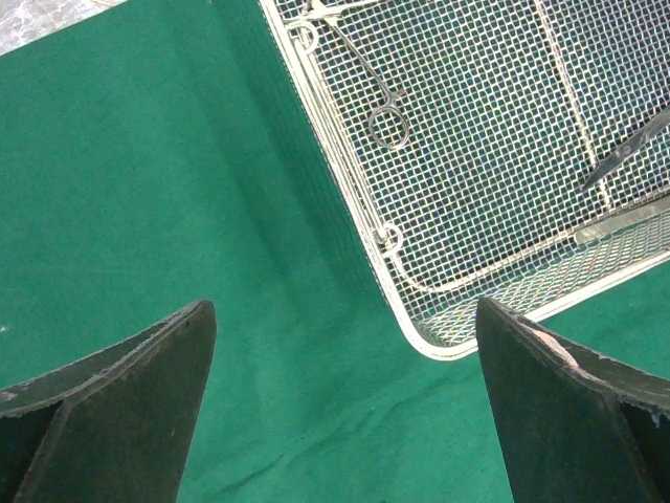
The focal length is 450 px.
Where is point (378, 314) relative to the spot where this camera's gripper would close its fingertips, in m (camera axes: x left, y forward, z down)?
(-0.026, 0.153, 0.023)

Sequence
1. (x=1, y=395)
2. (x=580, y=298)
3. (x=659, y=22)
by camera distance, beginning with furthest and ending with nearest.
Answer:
(x=659, y=22)
(x=580, y=298)
(x=1, y=395)

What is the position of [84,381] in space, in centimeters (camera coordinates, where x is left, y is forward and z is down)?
(4.6, 8.5, 2.4)

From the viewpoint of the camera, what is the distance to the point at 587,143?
0.30 metres

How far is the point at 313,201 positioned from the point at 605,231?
20.1cm

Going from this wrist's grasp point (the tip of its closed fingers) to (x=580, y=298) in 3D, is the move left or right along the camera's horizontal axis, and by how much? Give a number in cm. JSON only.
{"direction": "right", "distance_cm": 13.5}

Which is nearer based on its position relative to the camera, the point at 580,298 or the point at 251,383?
the point at 580,298

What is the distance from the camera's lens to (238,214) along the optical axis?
292mm

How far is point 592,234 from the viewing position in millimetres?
305

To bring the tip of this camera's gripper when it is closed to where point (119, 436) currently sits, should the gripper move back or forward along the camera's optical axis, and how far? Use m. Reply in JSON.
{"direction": "back", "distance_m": 0.061}

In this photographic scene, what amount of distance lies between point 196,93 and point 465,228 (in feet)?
0.64

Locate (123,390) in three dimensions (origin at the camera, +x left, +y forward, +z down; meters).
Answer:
(0.041, 0.089, 0.027)

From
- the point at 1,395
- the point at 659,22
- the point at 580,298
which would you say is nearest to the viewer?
the point at 1,395

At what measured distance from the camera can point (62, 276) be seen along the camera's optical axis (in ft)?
0.94

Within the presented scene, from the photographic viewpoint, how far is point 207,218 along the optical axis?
0.29 meters

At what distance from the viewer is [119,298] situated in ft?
0.95

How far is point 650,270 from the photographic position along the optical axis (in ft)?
1.04

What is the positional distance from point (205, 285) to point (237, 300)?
2.2cm

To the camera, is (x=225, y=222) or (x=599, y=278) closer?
(x=599, y=278)

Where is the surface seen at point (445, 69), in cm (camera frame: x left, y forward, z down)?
(-7.2, 29.4, -11.9)

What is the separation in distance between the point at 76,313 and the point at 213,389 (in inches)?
3.83

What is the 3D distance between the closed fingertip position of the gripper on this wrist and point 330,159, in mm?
106

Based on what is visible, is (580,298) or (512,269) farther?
(512,269)

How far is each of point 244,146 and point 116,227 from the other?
9.5 cm

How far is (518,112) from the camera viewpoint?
11.79 inches

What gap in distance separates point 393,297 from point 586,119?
0.20m

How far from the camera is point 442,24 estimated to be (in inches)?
11.49
